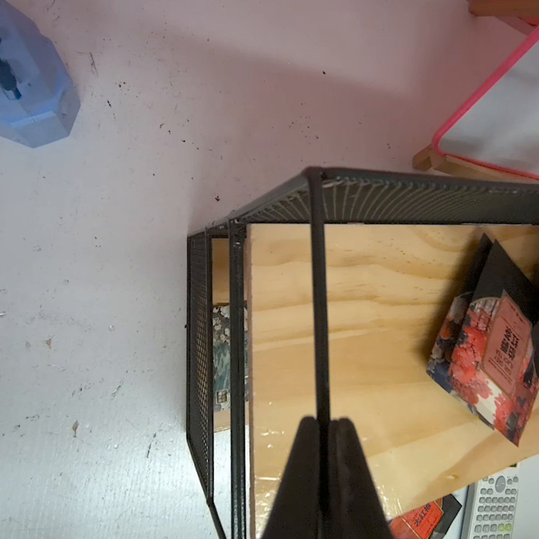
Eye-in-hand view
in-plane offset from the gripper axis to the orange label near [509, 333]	Right 11.9 cm, down 7.2 cm.
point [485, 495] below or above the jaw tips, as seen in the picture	Below.
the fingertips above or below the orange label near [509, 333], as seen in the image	Below.
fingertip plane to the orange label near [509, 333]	11.8 cm.
